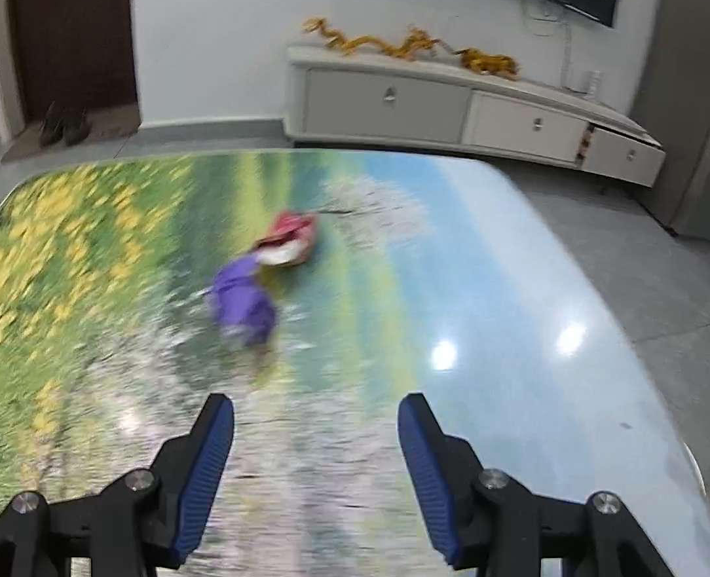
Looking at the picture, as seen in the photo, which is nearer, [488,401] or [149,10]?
[488,401]

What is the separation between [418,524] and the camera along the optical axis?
0.537 ft

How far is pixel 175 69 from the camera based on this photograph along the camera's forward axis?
127.8 cm

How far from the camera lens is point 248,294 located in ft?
0.683

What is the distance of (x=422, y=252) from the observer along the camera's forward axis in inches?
12.46

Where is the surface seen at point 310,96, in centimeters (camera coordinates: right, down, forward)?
(-13.4, -62.8, 120.4)

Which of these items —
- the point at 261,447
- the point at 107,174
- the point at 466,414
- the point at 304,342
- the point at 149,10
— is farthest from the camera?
the point at 149,10

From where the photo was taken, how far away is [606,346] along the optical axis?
26.7 cm

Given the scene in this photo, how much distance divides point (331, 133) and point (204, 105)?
1.843 feet

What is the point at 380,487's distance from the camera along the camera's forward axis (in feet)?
0.577

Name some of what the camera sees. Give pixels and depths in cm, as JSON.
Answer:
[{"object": "table", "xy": [486, 274], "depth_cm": 30.7}, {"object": "crumpled purple wrapper", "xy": [243, 304], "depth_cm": 20.4}]

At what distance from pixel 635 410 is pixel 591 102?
6.299 ft

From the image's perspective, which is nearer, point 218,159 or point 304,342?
point 304,342

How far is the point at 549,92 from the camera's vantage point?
1.427m

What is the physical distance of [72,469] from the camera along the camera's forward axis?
151 millimetres

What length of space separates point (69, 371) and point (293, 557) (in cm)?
16.7

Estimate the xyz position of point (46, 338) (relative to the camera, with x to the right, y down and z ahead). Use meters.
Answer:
(-0.200, 0.033, 0.205)

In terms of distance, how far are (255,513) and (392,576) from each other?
6.9 cm
